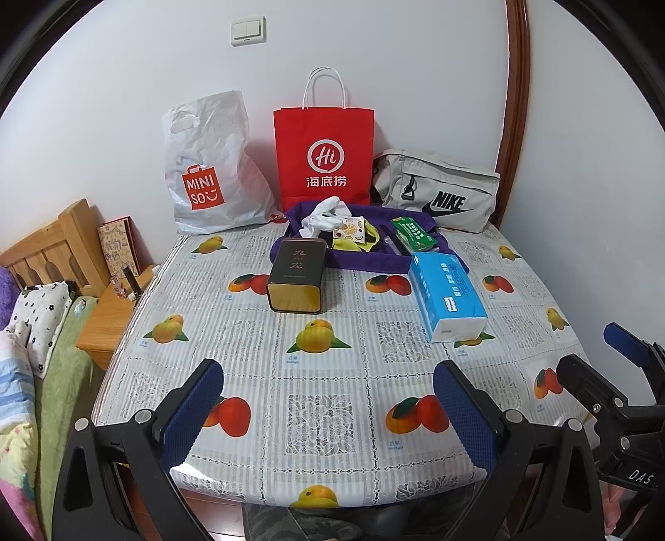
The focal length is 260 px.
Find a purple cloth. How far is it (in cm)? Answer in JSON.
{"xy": [365, 260], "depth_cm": 46.3}
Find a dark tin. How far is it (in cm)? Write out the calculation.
Pixel: (296, 275)
Endpoints: (270, 273), (322, 277)
Span in pixels = sqrt((322 - 270)^2 + (277 - 273)^2) = 52 px
Actual span: about 7.8 cm
Distance = focal length * actual span / span in pixels = 260 * 7.8 / 52 = 39.0 cm
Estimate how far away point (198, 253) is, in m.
0.515
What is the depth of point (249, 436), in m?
0.253
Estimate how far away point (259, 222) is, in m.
0.588
